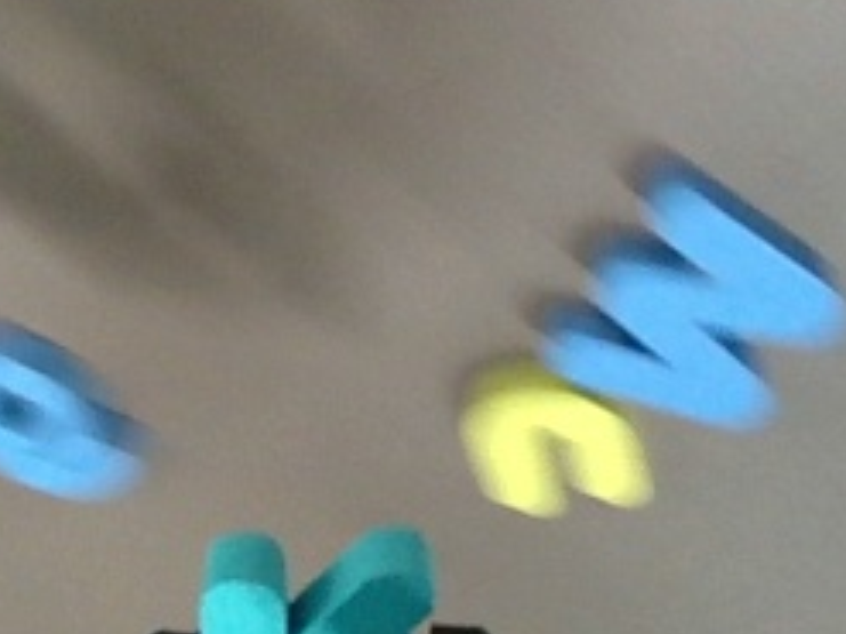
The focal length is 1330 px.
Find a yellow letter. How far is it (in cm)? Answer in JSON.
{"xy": [522, 409], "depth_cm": 20.8}
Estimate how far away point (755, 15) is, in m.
0.172
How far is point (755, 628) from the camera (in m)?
0.241
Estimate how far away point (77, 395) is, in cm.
22.3
